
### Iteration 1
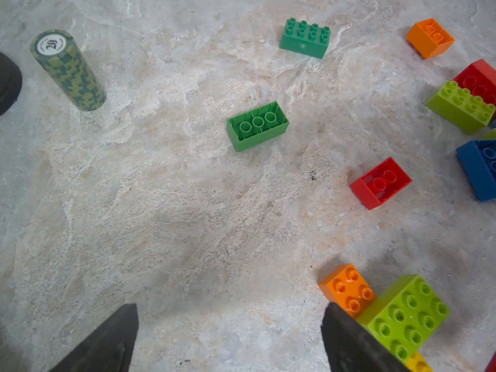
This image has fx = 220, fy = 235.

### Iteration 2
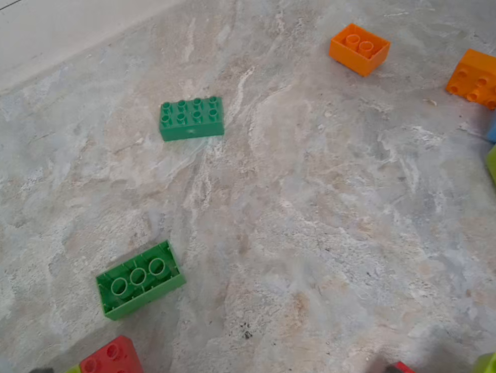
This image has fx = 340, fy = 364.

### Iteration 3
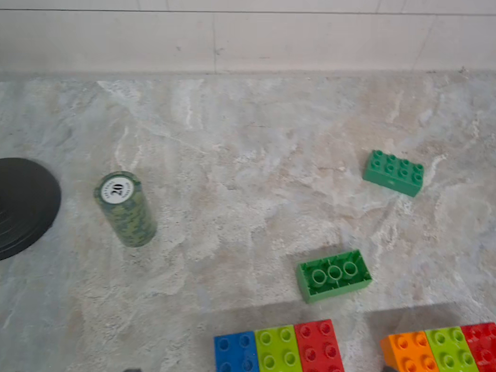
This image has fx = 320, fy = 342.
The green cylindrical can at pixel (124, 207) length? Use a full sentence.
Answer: The overall length of the green cylindrical can at pixel (124, 207) works out to 7.2cm.
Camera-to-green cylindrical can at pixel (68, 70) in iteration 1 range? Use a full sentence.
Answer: In camera coordinates, the green cylindrical can at pixel (68, 70) in iteration 1 has a depth of 21.3cm.
